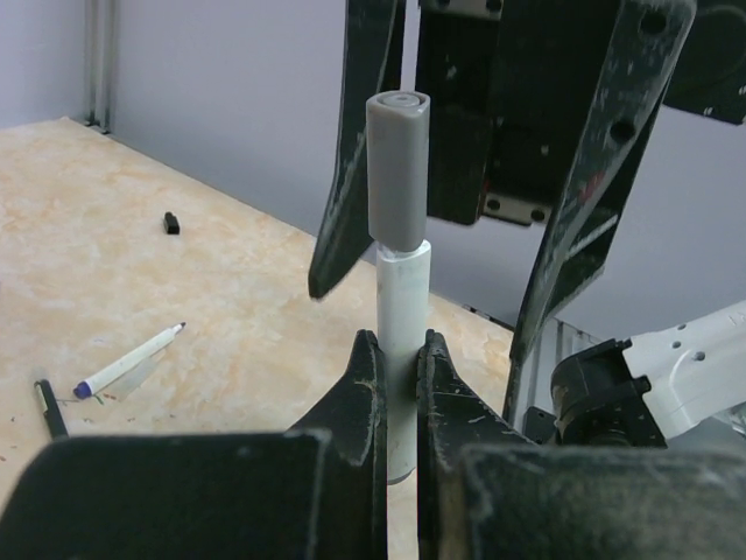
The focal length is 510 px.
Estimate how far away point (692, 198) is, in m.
0.609
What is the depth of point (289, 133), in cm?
72.1
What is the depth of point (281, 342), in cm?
49.9
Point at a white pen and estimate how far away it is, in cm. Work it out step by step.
Location: (148, 349)
Edge pixels: (76, 395), (181, 330)
Size in the image = sqrt((181 - 76)^2 + (395 - 330)^2) = 123 px
Real size ≈ 10.2 cm
Distance = focal length * real size / size in the image = 510 * 10.2 / 123 = 42.3 cm
